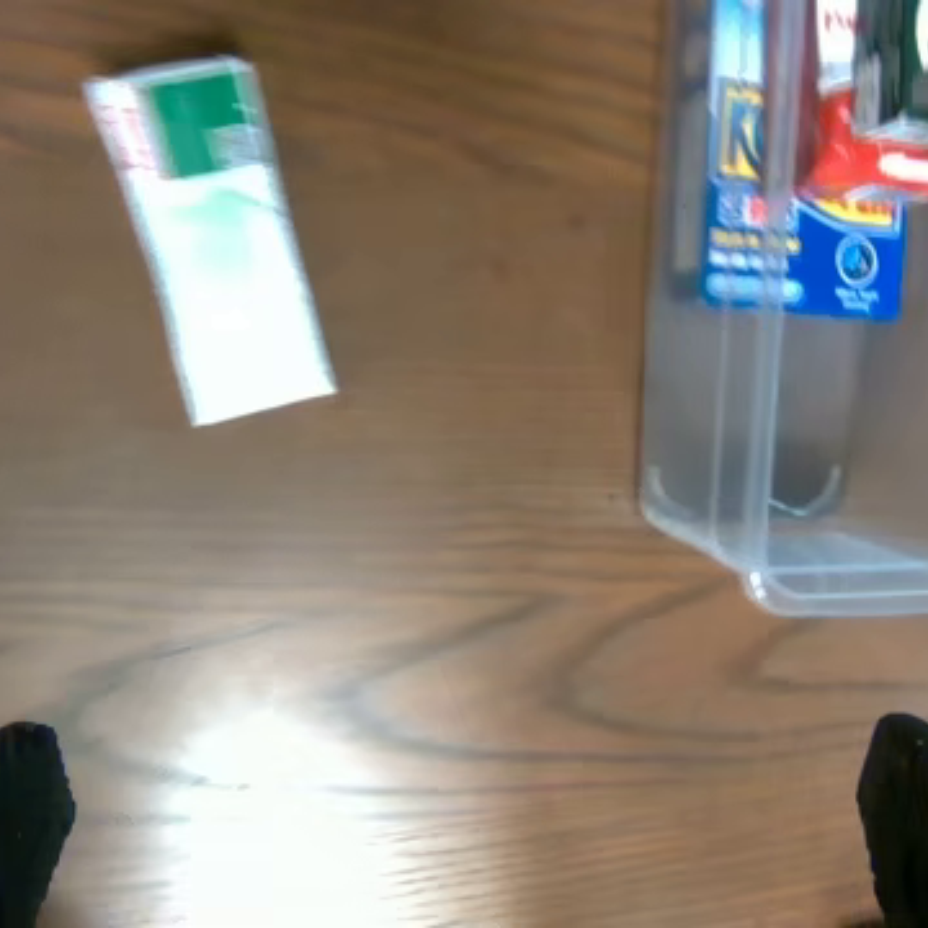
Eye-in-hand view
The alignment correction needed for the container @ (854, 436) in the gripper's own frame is 19.3 centimeters right and 8.8 centimeters down.
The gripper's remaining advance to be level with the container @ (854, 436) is 28.8 centimeters.
